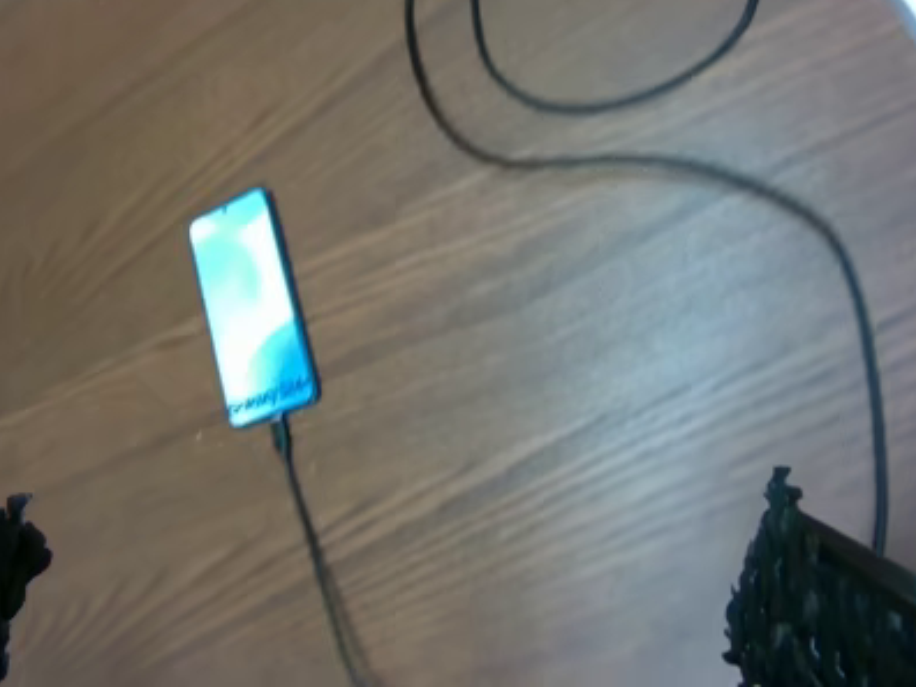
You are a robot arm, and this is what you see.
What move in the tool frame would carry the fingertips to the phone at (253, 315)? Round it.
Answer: Using the gripper's own axes, the move from the fingertips to the phone at (253, 315) is 10cm left, 18cm down and 40cm forward.
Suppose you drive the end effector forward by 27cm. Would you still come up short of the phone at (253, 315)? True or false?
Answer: True.
